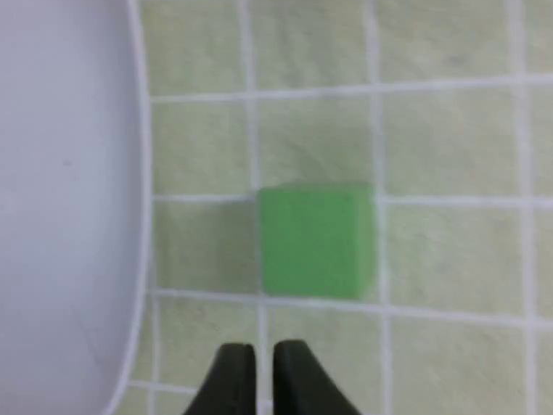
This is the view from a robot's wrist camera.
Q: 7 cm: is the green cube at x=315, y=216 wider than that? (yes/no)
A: No
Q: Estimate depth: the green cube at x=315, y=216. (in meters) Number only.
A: 0.219
